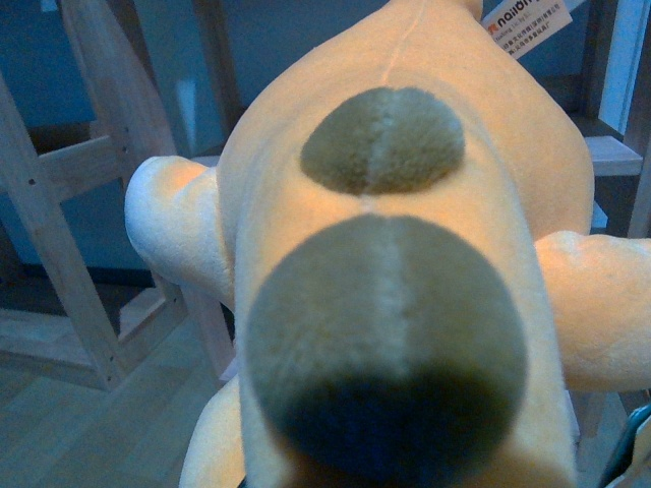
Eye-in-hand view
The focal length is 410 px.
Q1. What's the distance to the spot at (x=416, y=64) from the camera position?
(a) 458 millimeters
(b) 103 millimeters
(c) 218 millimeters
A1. (b)

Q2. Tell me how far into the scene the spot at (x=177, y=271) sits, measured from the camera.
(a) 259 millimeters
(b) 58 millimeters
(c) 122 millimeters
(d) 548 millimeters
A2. (c)

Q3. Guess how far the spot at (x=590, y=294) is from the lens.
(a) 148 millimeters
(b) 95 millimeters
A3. (b)

